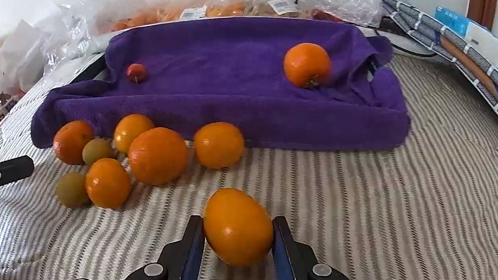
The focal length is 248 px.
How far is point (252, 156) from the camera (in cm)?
17.7
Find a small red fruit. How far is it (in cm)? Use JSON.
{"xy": [135, 71], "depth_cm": 25.2}
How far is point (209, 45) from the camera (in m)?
0.311
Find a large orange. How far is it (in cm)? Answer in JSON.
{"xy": [157, 156], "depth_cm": 14.6}
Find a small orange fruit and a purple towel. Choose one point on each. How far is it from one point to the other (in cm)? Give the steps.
Small orange fruit: pixel (238, 227), depth ≈ 10.2 cm
Purple towel: pixel (225, 96), depth ≈ 16.5 cm
Gap in the image plane ≈ 7.3 cm
Depth gap = 16.5 - 10.2 = 6.3 cm
Total distance = √(gap in the image plane² + depth gap²) = √(7.3² + 6.3²) = 9.6 cm
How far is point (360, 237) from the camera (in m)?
0.127
